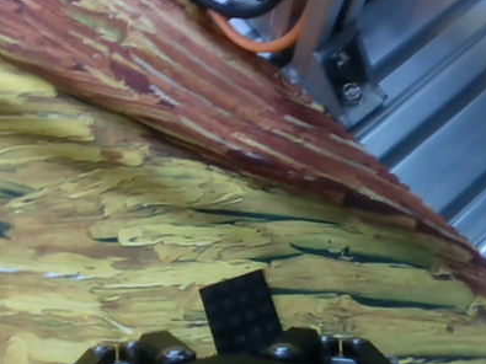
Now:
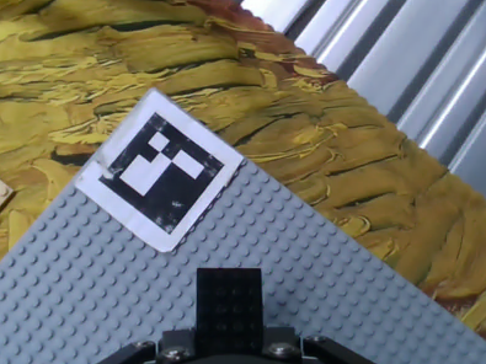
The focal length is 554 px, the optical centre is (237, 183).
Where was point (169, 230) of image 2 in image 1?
out of view
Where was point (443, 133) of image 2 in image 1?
out of view
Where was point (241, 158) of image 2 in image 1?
out of view
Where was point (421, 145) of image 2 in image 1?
out of view
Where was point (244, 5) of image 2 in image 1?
out of view
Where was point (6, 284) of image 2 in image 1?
out of view
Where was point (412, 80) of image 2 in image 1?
out of view
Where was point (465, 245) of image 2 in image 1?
out of view
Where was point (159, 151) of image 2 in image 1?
out of view
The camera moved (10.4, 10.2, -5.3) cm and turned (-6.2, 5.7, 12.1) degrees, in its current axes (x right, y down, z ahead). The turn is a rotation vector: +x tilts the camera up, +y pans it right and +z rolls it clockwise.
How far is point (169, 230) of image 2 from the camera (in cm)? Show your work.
In image 1: out of view, so can't triangulate
Depth by eye ≈ 30.2 cm
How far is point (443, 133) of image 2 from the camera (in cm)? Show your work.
In image 1: out of view, so can't triangulate
Depth by eye ≈ 33.3 cm
